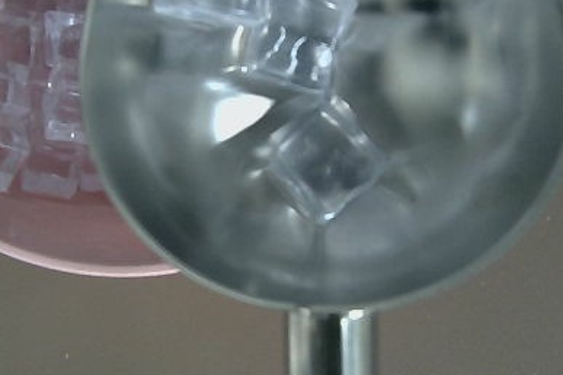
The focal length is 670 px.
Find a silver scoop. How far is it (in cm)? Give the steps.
Position in the image: (453, 92)
Edges: (105, 175), (559, 175)
Apparent size = 559 - 105 = 454 px
Physical size ~ 8.2 cm
Depth = focal length * physical size / apparent size = 670 * 8.2 / 454 = 12.1 cm
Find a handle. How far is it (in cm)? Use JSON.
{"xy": [330, 346], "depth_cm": 10.8}
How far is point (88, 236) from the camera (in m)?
0.217
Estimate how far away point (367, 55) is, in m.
0.131
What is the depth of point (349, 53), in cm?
13.1
